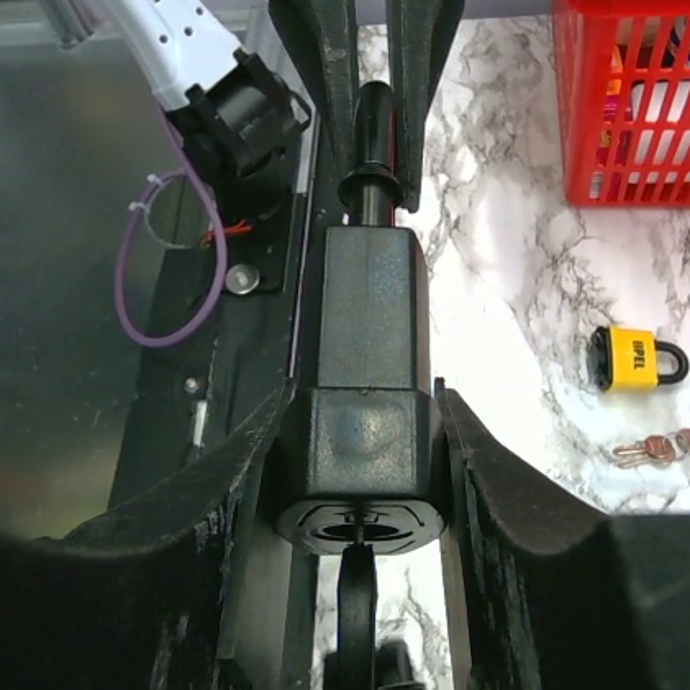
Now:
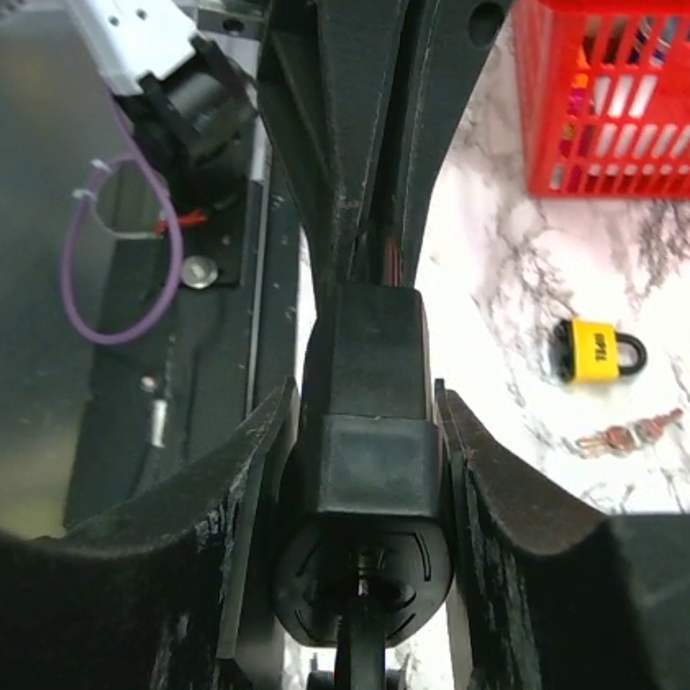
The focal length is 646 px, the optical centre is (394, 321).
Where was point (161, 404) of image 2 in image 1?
[203, 405]
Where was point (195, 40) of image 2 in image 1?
[238, 53]
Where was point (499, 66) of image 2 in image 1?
[539, 81]
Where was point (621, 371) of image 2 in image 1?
[661, 379]
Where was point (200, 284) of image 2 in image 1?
[244, 290]
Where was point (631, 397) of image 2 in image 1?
[672, 406]
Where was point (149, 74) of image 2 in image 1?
[196, 86]
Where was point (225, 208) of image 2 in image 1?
[269, 218]
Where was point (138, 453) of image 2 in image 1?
[180, 451]
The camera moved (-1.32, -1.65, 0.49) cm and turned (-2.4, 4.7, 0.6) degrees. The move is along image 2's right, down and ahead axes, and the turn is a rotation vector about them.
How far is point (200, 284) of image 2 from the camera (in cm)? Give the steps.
Same point in image 1: (244, 290)
Lens distortion: small
Without the rotation = (244, 290) rotated by (2.4, -4.7, -0.6) degrees = (186, 264)
Shift in y = 264 - 284 = -20 px
Pixels from centre = 264 - 321 = -57 px
Depth = (focal length * move down - pixels from centre * move ahead) / shift = (646 * (-1.65) - (-57) * 0.49) / (-20) = (-1065.9 - (-27.93)) / (-20) = -1037.97 / (-20) = 51.9 cm
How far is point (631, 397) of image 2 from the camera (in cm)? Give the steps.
Same point in image 1: (672, 406)
Lens distortion: small
Without the rotation = (672, 406) rotated by (2.4, -4.7, -0.6) degrees = (611, 374)
Shift in y = 374 - 397 = -23 px
Pixels from centre = 374 - 321 = 53 px
Depth = (focal length * move down - pixels from centre * move ahead) / shift = (646 * (-1.65) - 53 * 0.49) / (-23) = (-1065.9 - 25.97) / (-23) = -1091.87 / (-23) = 47.5 cm
